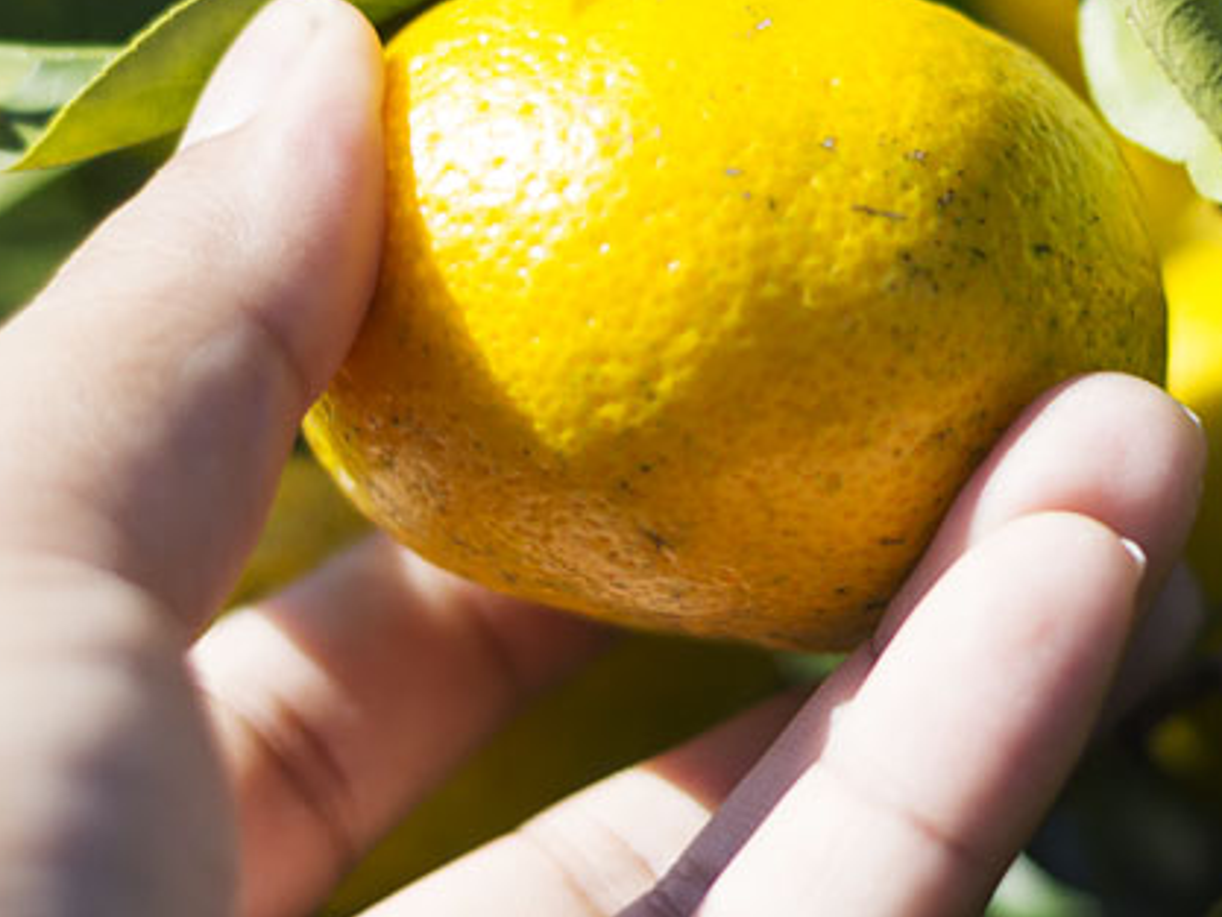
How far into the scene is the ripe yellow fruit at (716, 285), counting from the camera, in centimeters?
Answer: 19.8 cm
